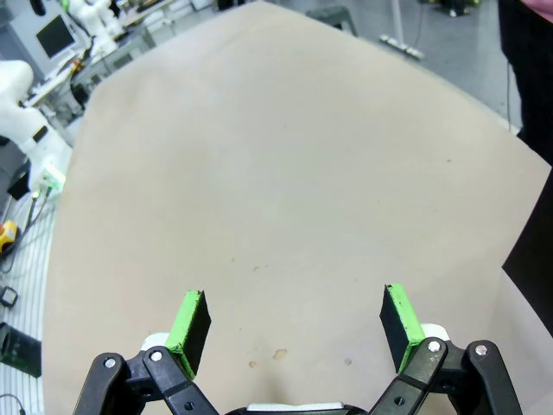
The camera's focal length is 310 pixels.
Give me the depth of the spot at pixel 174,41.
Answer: In this image, the depth of the spot at pixel 174,41 is roughly 822 mm.
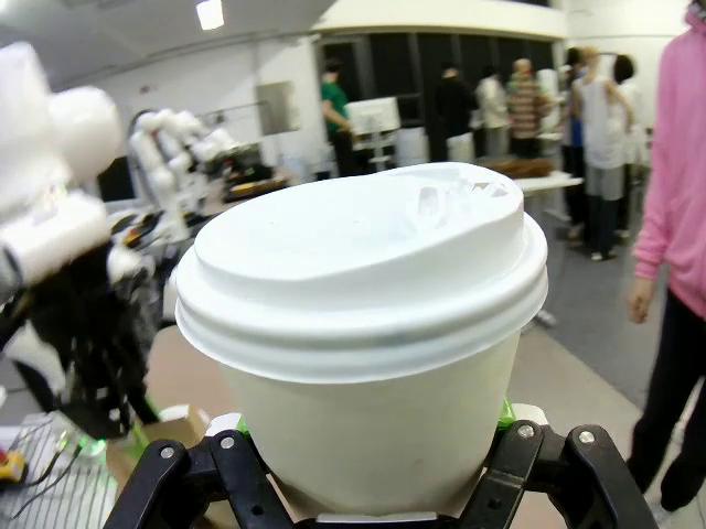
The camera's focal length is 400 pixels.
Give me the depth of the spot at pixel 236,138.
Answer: In this image, the depth of the spot at pixel 236,138 is roughly 5702 mm.
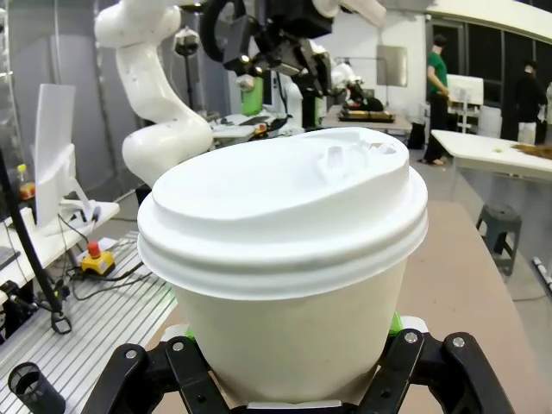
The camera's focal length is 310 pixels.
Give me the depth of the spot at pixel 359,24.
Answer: In this image, the depth of the spot at pixel 359,24 is roughly 5095 mm.
